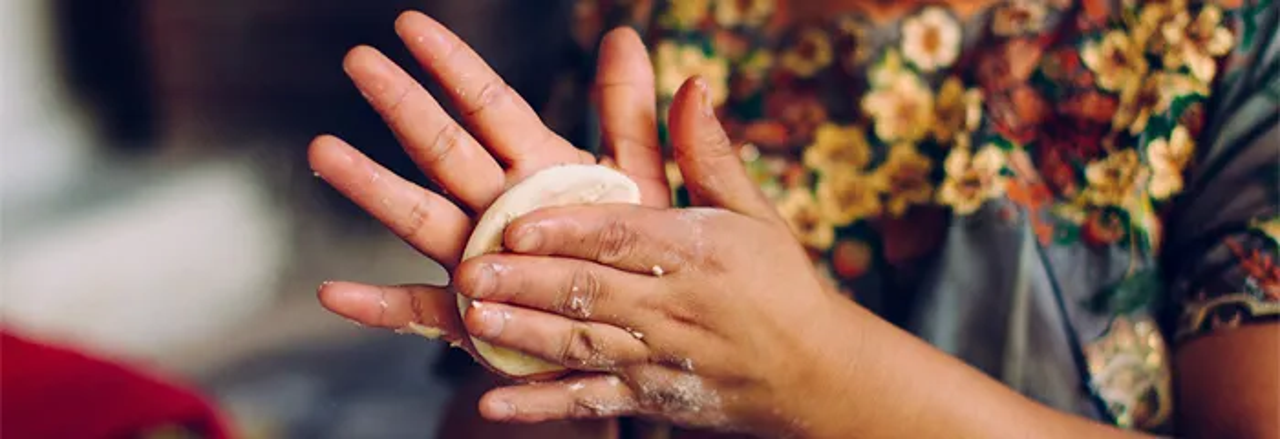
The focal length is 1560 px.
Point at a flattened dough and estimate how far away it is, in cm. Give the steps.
Position in the image: (525, 203)
Edges: (481, 359), (573, 165)
Size in pixels = √((573 − 481)² + (359 − 165)²) = 215 px
Actual size ≈ 8.3 cm
Depth = focal length × actual size ÷ size in pixels = 1560 × 8.3 ÷ 215 = 60.2 cm
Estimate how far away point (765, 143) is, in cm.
80.0
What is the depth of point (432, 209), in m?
0.60
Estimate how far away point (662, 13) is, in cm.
82.4
